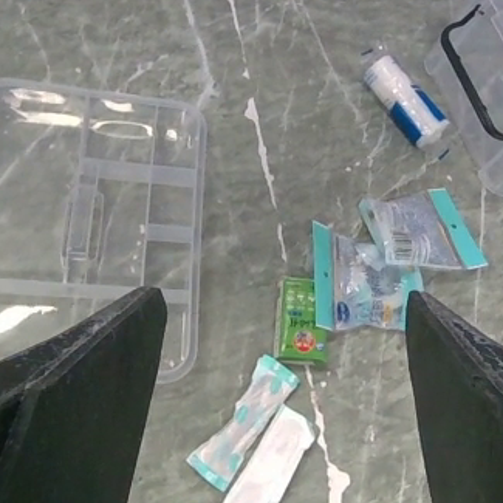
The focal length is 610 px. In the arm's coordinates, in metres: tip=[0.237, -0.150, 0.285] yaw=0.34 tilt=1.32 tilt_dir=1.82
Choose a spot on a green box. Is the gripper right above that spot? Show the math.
Green box: pixel (301, 342)
Going straight down, the gripper lands at: (183, 433)
Error right in the picture ≈ 0.071 m
Error up in the picture ≈ 0.060 m
Picture right, in the arm's axes = (cos(yaw), sin(yaw)) = (cos(0.34), sin(0.34)) = (0.943, 0.333)
Picture up, in the arm's axes = (-sin(yaw), cos(yaw)) = (-0.333, 0.943)
Move = error right · picture right + error up · picture up = 0.071 · (0.943, 0.333) + 0.060 · (-0.333, 0.943) = (0.047, 0.080) m
Goal = tip + move = (0.237, -0.150) + (0.047, 0.080) = (0.284, -0.070) m
Distance to move = √(0.047² + 0.080²) = 0.093 m
Lined up (within 0.02 m)? 0.093 ≥ 0.02, so no
